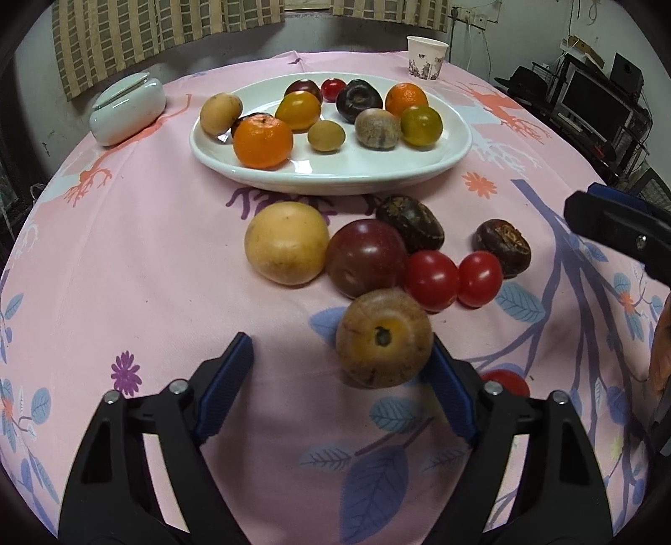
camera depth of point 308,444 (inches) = 3.7
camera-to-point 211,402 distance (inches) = 2.7
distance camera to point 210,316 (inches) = 4.9
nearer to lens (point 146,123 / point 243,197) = point 243,197
